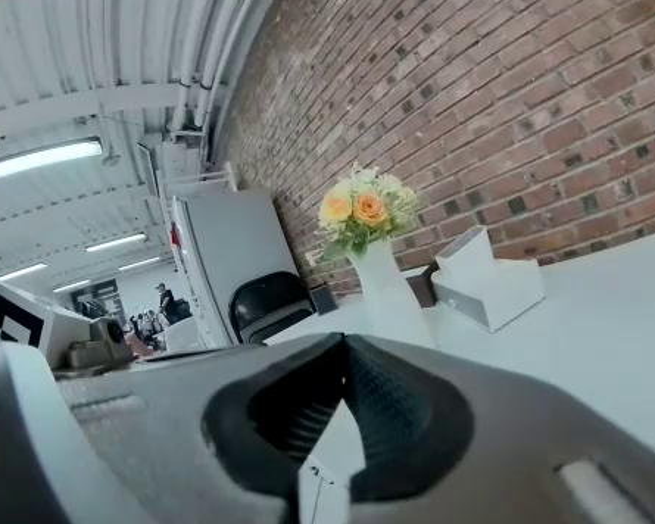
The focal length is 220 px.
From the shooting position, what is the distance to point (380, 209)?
0.850 feet

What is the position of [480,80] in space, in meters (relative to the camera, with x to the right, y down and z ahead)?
(0.415, -0.474, 0.400)

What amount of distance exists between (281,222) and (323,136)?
2.289 ft

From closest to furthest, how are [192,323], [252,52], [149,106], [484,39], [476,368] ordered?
[476,368], [484,39], [252,52], [149,106], [192,323]

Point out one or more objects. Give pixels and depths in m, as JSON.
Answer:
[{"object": "flowers", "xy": [364, 206], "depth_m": 0.260}]

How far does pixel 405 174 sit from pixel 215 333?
1260 mm

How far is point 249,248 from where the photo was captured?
1.215m

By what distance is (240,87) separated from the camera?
4.611ft

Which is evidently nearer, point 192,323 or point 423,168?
point 423,168

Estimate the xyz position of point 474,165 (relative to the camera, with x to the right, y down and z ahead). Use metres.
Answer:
(0.417, -0.261, 0.517)

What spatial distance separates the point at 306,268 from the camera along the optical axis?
1387 mm

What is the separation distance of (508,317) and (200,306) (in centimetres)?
150.8

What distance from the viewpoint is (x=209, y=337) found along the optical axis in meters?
1.442

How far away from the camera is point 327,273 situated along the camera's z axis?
1.239 meters

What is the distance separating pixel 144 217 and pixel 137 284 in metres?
1.421

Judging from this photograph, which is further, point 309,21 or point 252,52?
point 252,52

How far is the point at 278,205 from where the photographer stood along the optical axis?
1438mm

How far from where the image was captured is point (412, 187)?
0.693 metres
